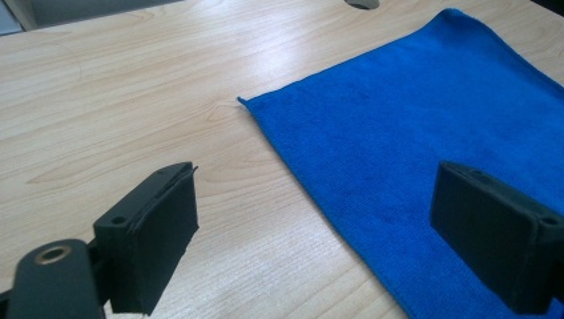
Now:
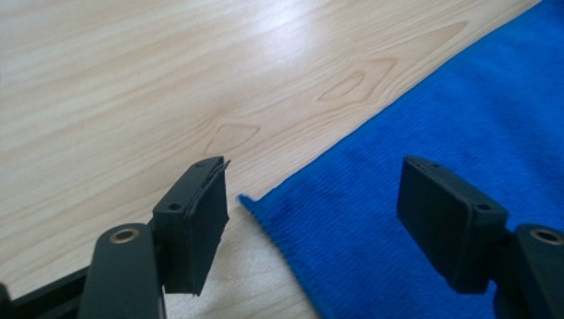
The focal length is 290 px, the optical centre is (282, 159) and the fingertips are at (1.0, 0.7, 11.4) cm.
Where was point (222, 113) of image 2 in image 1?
[219, 99]
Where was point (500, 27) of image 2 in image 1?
[399, 39]
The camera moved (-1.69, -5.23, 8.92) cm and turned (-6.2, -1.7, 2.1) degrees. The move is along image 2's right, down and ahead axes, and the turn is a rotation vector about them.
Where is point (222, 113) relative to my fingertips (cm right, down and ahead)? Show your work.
Same point in image 1: (219, 99)
Lens distortion: small
Corrected for the turn = (219, 99) rotated by (6.2, 1.7, -2.1) degrees = (224, 68)
Parallax in y = 68 − 113 = -45 px
Pixels from centre = 68 − 159 = -91 px
Depth = (focal length × move down − pixels from centre × move ahead) / parallax = (290 × (-5.23) − (-91) × 8.92) / (-45) = (-1516.7 − (-811.72)) / (-45) = -704.98 / (-45) = 15.7 cm
Right of the camera = (x − centre x) × depth / focal length = (222 − 282) × 15.7 / 290 = -3.2 cm
Down from the camera = (y − centre y) × depth / focal length = (113 − 159) × 15.7 / 290 = -2.5 cm
From the fingertips = (right, down, depth) − fingertips = (-3.2, -2.5, 15.7) − (1.0, 0.7, 11.4) = (-4.2, -3.2, 4.3) cm
Would the fingertips close on that exact spot? no
